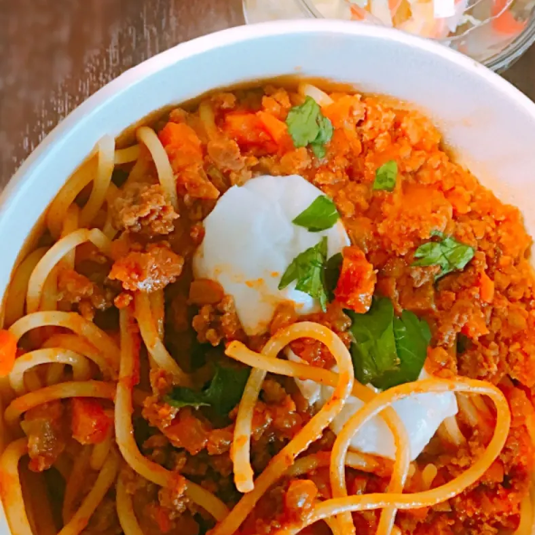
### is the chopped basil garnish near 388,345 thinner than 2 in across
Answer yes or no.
Yes.

